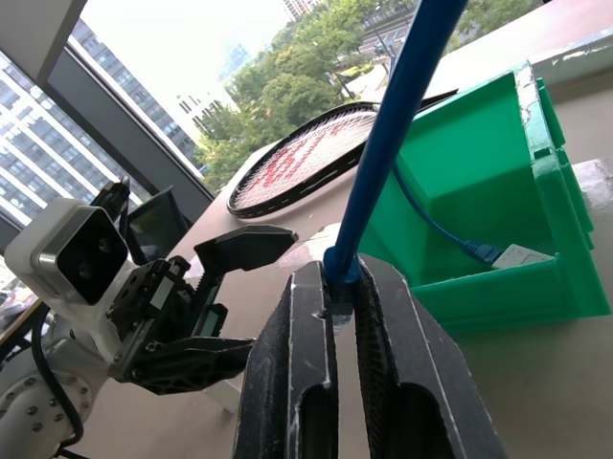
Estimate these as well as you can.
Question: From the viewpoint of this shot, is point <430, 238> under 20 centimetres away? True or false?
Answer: false

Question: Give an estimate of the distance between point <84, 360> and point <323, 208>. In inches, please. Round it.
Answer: 11 inches

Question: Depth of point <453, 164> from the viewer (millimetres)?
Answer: 295 millimetres

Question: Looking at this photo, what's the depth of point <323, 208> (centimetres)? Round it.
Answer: 46 centimetres

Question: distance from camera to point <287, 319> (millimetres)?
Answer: 72 millimetres

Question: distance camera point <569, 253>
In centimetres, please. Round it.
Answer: 16 centimetres

